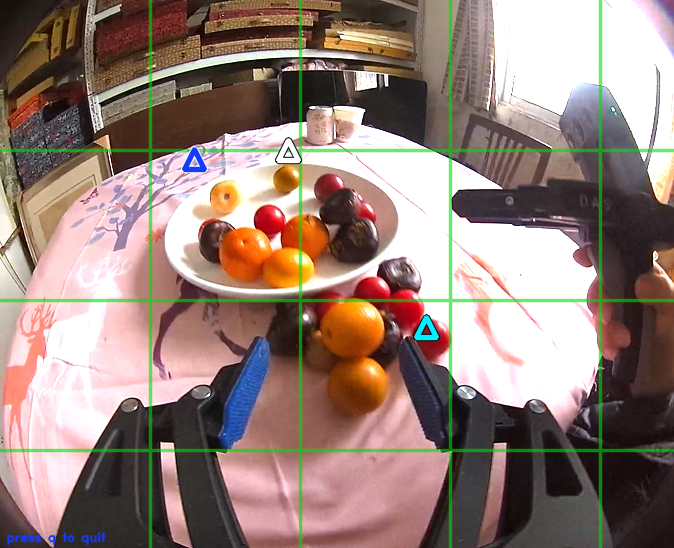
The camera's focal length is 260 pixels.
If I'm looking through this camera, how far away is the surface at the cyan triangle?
0.179 metres
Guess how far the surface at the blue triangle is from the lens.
0.493 metres
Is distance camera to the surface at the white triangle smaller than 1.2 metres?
yes
